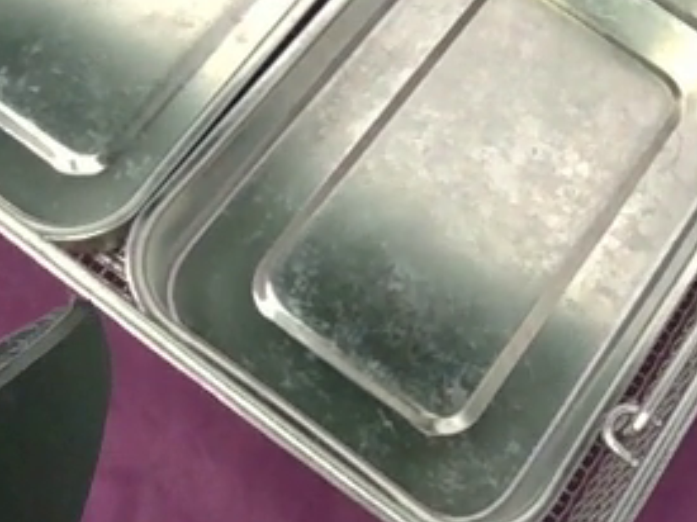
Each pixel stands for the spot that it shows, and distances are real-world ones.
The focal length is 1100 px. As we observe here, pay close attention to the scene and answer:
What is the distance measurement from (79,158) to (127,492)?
0.395 ft

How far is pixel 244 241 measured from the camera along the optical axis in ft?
1.313

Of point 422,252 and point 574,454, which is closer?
point 574,454

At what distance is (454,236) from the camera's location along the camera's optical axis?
0.406 meters

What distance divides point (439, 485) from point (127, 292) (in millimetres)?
125

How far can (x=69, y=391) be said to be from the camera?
5.44 inches

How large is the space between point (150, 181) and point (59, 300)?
0.068 meters

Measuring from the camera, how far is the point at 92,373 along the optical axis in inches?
5.83

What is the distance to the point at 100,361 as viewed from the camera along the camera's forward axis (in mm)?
153

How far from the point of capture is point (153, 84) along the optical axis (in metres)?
0.414

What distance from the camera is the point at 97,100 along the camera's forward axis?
0.411m

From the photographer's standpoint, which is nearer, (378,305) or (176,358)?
(176,358)

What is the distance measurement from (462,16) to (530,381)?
0.148 m

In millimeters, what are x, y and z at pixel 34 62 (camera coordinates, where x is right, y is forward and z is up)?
(-116, 414, 75)

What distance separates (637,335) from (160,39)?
21.0 cm

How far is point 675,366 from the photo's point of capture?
1.111 feet

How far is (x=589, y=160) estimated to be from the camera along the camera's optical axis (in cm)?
41.8

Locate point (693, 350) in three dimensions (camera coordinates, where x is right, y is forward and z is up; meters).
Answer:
(0.109, 0.341, -0.028)

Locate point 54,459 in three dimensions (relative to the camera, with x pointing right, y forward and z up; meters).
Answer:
(-0.034, 0.133, -0.023)

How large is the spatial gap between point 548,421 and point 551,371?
19 millimetres
